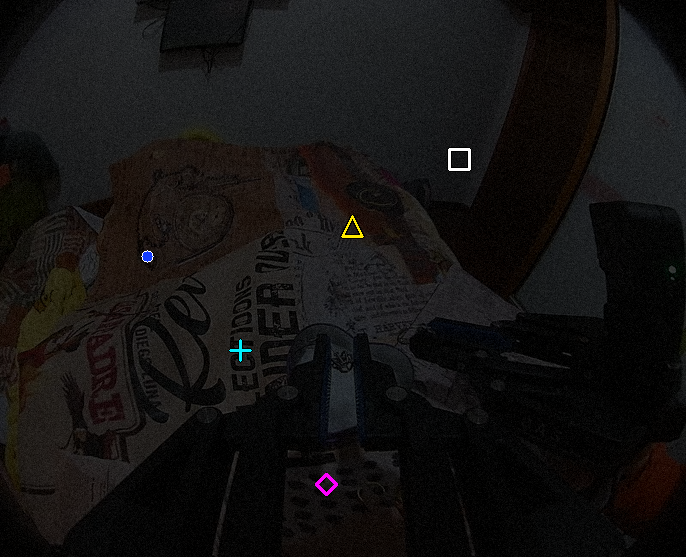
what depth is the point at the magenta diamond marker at Approximately 5.3 inches.
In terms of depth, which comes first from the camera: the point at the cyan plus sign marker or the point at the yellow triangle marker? the point at the cyan plus sign marker
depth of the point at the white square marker Close to 69.9 inches.
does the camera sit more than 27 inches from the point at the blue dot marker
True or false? False
